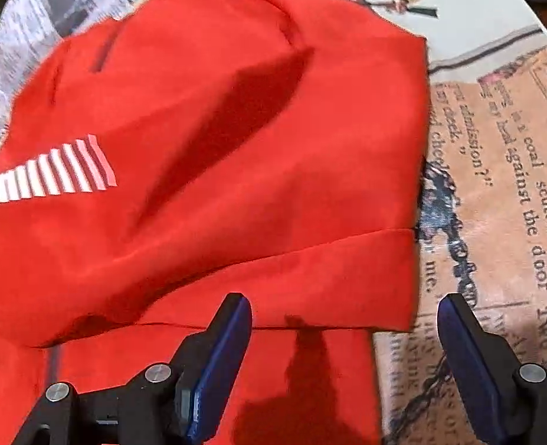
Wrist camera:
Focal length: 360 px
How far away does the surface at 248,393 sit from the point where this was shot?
148 millimetres
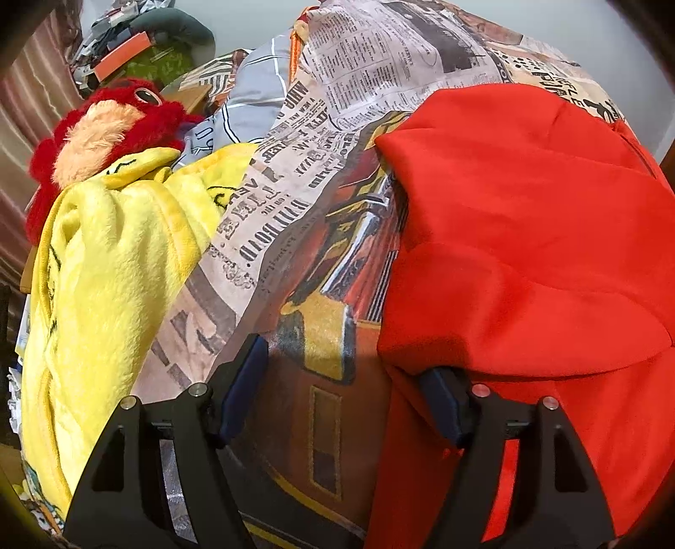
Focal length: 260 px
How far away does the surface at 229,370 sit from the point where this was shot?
84 millimetres
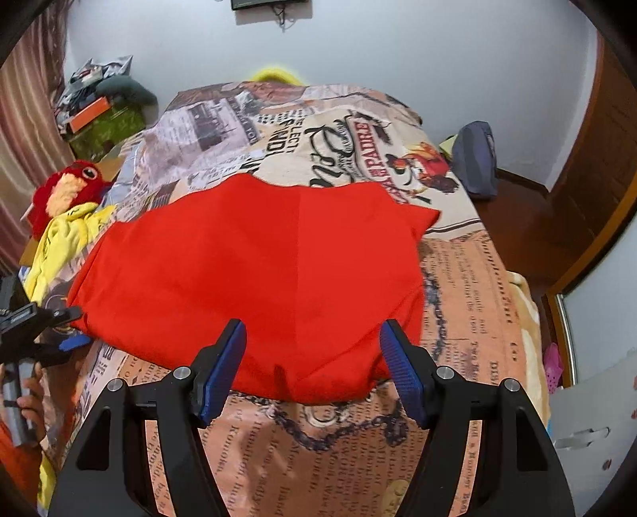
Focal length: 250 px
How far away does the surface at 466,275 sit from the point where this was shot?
258 millimetres
